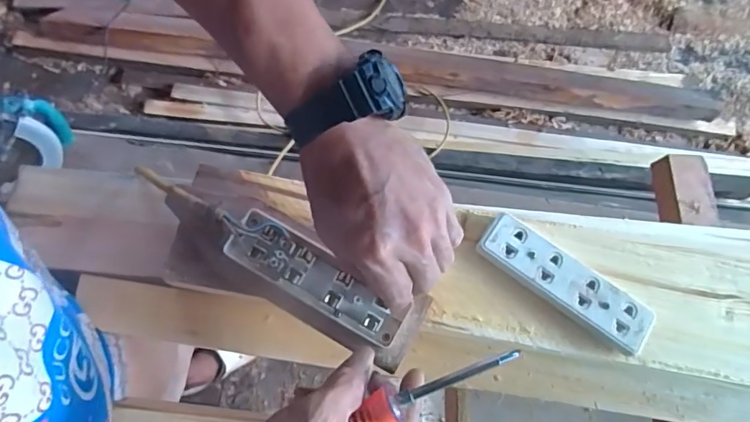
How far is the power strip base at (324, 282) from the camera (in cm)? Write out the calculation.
Edge pixels: (221, 217), (404, 328)
Real size ≈ 16.1 cm
Apparent size = √((404 - 221)² + (328 - 217)²) = 214 px
Focal length ≈ 490 px
Distance from the camera = focal length · real size / apparent size = 490 · 16.1 / 214 = 36.9 cm
